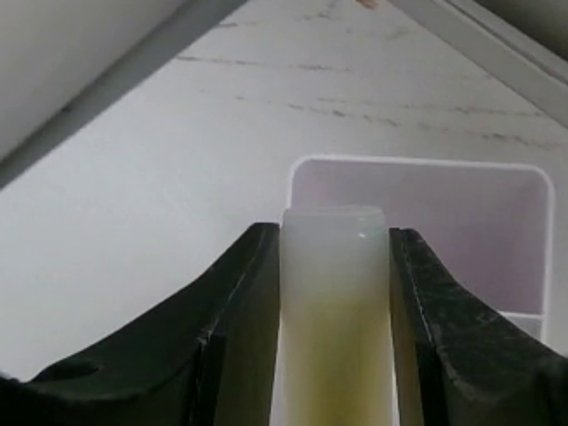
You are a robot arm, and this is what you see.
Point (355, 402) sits 14.4 cm from the camera.
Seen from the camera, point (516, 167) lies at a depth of 23.6 cm.
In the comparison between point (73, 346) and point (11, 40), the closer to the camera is point (73, 346).
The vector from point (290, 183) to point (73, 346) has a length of 20.0 cm.
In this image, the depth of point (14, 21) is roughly 46.5 cm.
